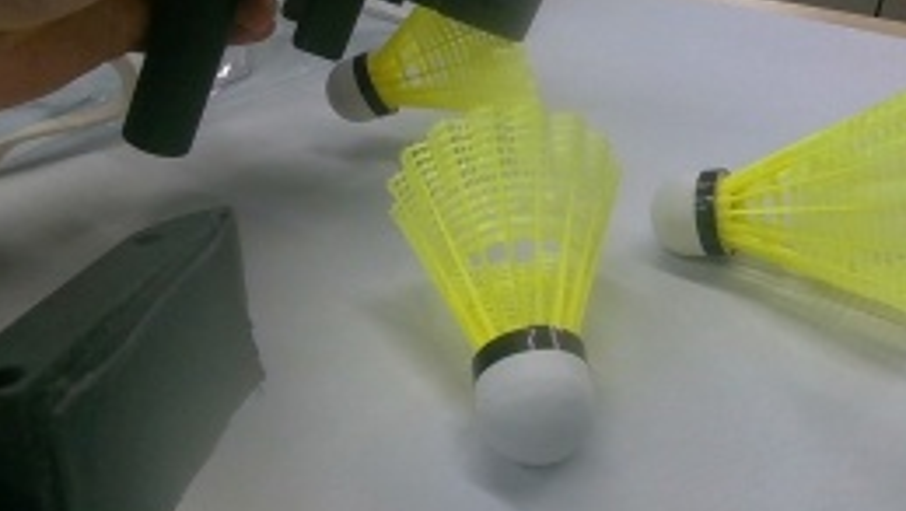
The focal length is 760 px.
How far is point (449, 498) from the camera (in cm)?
16.3
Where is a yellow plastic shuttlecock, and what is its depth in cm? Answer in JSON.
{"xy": [501, 187], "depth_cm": 18.9}
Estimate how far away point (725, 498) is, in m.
0.16
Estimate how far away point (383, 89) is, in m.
0.30
